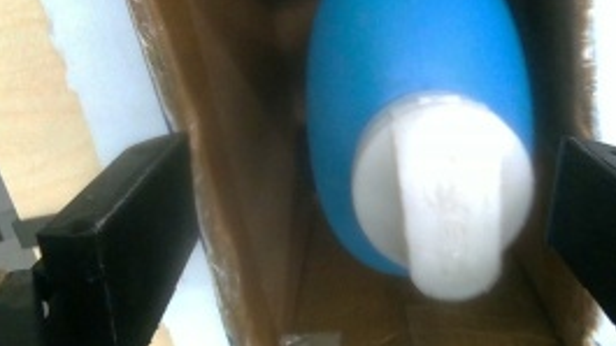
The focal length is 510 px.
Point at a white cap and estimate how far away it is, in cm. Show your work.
Position in the image: (445, 182)
Edge pixels: (401, 264), (480, 106)
Size in the image = √((480 − 401)² + (264 − 106)²) = 177 px
True size ≈ 3.3 cm
Distance from the camera = focal length × true size ÷ size in the image = 510 × 3.3 ÷ 177 = 9.5 cm
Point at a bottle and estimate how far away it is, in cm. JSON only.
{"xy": [419, 126], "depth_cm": 8.6}
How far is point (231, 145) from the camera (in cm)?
15.1
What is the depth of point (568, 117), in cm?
11.5
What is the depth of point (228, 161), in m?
0.147
